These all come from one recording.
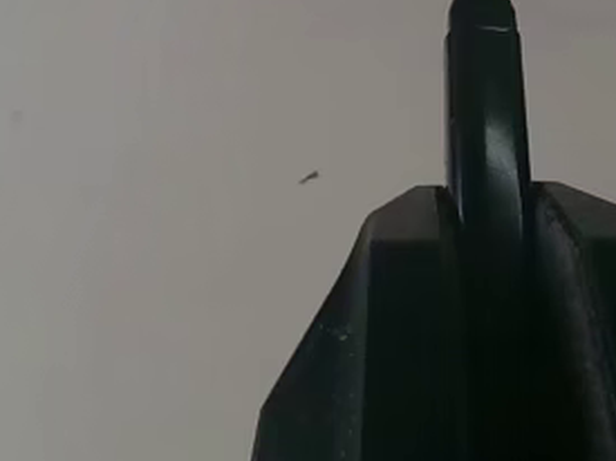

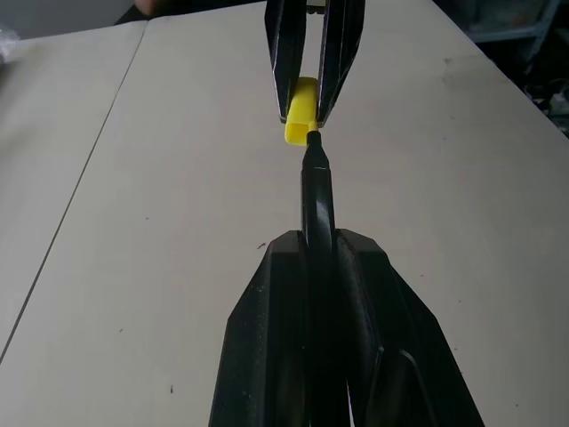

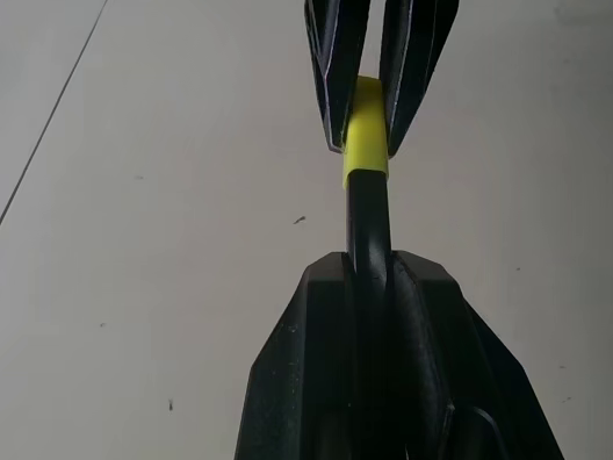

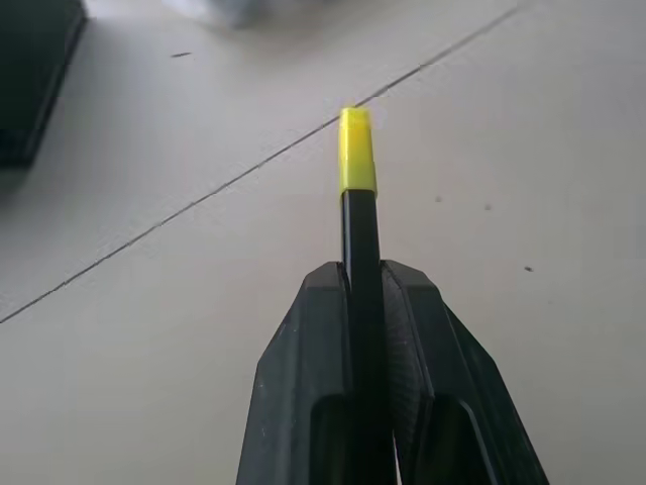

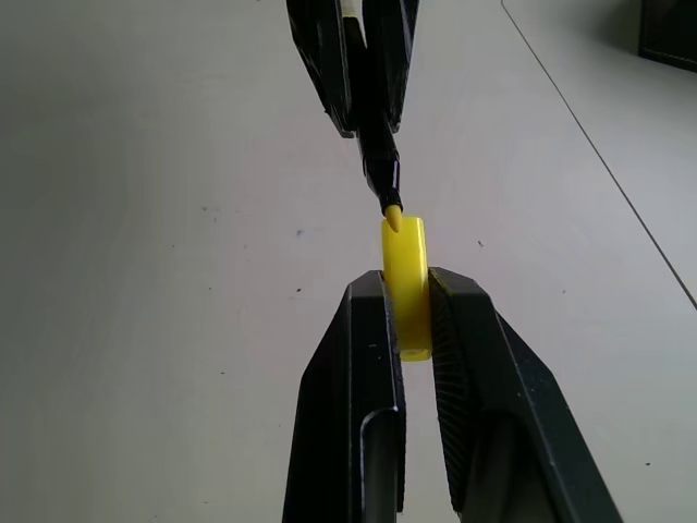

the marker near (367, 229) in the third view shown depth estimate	9.5 cm
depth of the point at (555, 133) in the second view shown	25.5 cm
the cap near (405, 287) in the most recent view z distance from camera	9.2 cm
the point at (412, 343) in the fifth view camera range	8.9 cm
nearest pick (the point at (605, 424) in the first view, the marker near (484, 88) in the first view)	the point at (605, 424) in the first view
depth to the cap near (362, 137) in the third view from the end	11.1 cm
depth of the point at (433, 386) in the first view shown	6.4 cm
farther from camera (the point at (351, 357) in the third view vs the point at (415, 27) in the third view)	the point at (415, 27) in the third view
